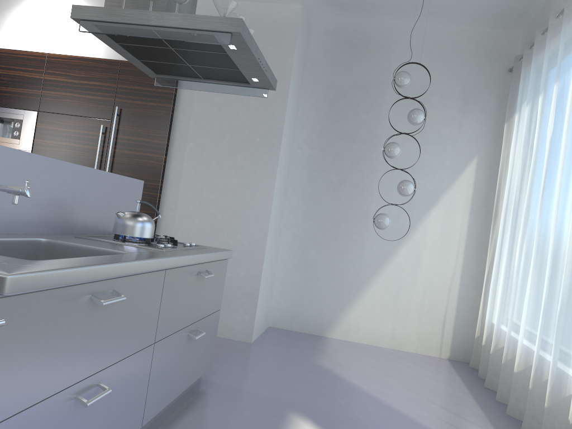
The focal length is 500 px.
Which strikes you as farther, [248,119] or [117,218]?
[248,119]

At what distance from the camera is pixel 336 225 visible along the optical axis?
5393 millimetres

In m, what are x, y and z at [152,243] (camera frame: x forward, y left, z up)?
(2.88, 0.77, -0.17)

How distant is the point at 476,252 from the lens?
16.9ft

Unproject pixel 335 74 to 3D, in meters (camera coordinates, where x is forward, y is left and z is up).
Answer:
(5.46, -0.55, 1.55)

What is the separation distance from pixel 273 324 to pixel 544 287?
2.94 m

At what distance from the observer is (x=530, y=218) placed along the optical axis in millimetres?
3828

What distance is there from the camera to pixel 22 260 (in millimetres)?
1557

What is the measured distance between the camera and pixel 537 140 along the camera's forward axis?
3.87 meters

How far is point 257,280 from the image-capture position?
15.2 ft

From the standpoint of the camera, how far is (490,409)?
368cm

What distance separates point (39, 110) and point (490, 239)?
466cm

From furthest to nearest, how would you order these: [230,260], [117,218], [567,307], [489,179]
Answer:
[489,179]
[230,260]
[567,307]
[117,218]

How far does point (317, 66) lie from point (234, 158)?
1.60 m

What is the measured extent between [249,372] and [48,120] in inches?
128

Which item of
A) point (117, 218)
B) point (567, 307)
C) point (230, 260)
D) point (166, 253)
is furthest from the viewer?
point (230, 260)

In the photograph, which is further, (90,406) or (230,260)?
(230,260)

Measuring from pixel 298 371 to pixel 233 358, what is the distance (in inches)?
21.0

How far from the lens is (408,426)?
10.2 feet

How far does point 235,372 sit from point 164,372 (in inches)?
47.6

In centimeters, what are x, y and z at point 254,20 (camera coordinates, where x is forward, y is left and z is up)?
(473, 30, 186)

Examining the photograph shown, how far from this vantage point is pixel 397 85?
15.3 ft

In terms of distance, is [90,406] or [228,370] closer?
[90,406]
